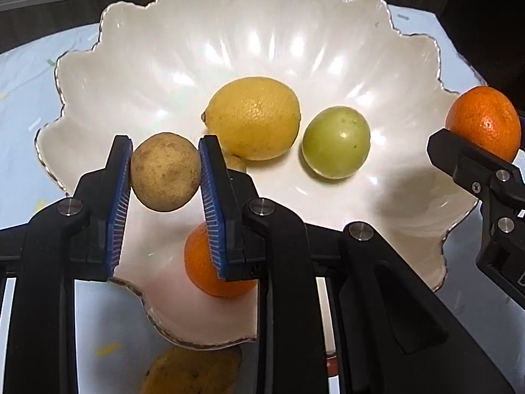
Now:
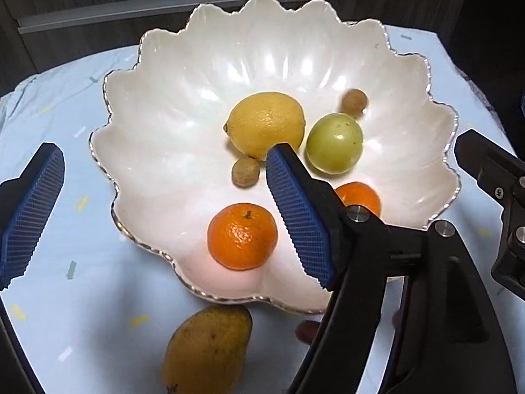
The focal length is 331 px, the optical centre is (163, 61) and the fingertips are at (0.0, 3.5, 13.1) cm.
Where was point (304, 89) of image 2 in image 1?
[294, 73]
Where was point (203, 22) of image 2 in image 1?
out of view
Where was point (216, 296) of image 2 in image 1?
[192, 339]
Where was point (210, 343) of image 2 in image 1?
[192, 383]
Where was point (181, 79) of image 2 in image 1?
[151, 61]
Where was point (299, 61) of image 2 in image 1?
[288, 40]
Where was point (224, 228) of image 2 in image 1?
[203, 252]
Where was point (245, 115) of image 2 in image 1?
[227, 104]
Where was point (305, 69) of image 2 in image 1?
[295, 49]
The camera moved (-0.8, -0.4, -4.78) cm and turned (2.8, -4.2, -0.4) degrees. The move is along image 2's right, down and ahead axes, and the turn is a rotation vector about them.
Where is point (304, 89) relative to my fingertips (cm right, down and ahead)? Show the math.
In image 1: (294, 73)
Lens distortion: too large to triangulate
Estimated depth ≈ 30.9 cm
Right of the camera ≈ 14.1 cm
Down from the camera ≈ 2.8 cm
Offset = (right, down, depth) - fingertips = (14.1, 2.8, 30.9) - (0.0, 3.5, 13.1) = (14.1, -0.7, 17.8) cm
Is that point where the fingertips would close? no
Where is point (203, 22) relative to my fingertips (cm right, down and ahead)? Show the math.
In image 1: out of view, so can't triangulate
Estimated depth ≈ 32.4 cm
Right of the camera = (x - centre x) · depth / focal length = (203 - 163) · 32.4 / 331 = 3.9 cm
Down from the camera = (y - centre y) · depth / focal length = (22 - 61) · 32.4 / 331 = -3.8 cm
Offset = (right, down, depth) - fingertips = (3.9, -3.8, 32.4) - (0.0, 3.5, 13.1) = (3.9, -7.3, 19.3) cm
Is that point where the fingertips would close? no
